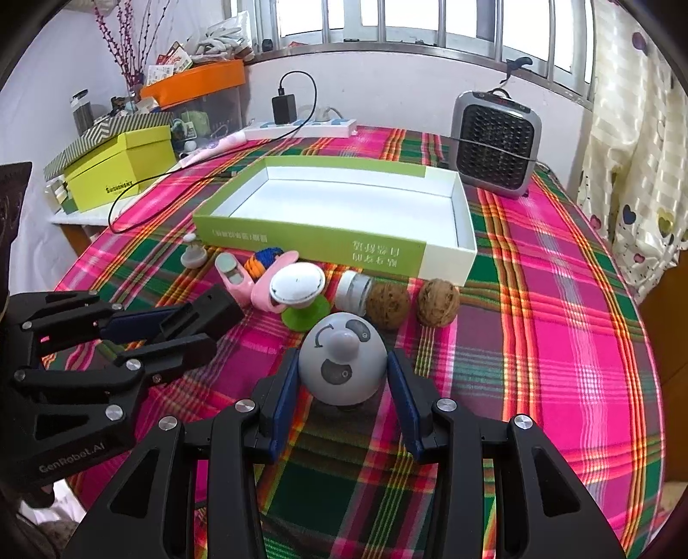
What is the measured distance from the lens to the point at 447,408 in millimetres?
75

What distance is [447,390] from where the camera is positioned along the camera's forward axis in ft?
0.449

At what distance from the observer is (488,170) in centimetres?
27.2

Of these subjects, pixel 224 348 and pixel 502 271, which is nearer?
pixel 224 348

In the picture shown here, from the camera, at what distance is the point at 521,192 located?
27.1 centimetres

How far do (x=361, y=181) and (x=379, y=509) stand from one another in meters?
0.308

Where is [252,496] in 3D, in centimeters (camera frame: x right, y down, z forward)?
(-2.2, 5.1, 4.7)

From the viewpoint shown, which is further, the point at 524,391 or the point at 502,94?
the point at 502,94

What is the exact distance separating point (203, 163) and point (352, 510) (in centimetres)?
54.6

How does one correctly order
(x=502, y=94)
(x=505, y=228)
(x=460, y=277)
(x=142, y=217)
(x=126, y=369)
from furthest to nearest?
(x=502, y=94), (x=142, y=217), (x=505, y=228), (x=460, y=277), (x=126, y=369)

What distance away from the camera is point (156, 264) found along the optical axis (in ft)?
0.734

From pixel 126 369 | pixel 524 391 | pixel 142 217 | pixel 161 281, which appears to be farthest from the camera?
pixel 142 217

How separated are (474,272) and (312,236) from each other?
133 mm

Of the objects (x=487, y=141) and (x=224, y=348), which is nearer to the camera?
(x=224, y=348)

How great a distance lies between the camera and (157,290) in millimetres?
199

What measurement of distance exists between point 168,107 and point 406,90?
0.581 m

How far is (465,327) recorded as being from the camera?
0.165 m

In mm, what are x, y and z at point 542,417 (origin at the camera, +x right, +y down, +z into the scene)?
(124, 81, 115)

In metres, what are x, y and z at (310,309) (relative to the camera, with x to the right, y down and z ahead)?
(-0.021, 0.014, 0.168)

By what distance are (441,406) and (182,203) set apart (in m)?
0.384

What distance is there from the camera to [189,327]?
12.2 cm

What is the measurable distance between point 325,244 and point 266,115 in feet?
2.128

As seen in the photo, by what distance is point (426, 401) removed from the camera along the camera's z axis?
0.080m
